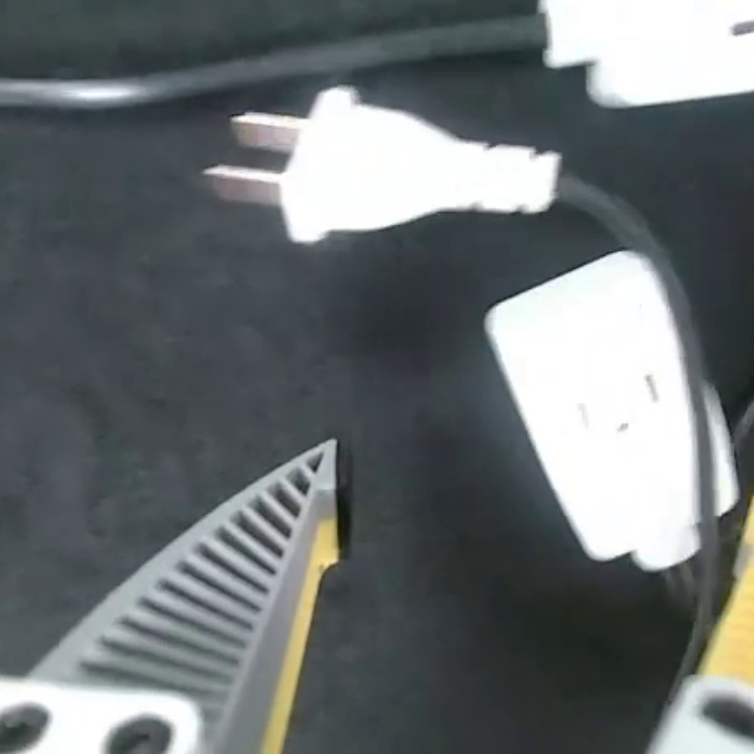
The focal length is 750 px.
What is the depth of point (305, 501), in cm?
10.6
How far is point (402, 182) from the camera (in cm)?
11.8
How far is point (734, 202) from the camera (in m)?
0.136
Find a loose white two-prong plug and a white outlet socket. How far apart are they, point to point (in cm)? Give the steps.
Loose white two-prong plug: pixel (372, 166), depth ~ 11.7 cm
White outlet socket: pixel (619, 397), depth ~ 13.1 cm
Gap across the image ~ 5.6 cm
Depth gap = 13.1 - 11.7 = 1.4 cm
Straight-line distance = sqrt(gap across the image**2 + depth gap**2) = sqrt(5.6**2 + 1.4**2) = 5.8 cm
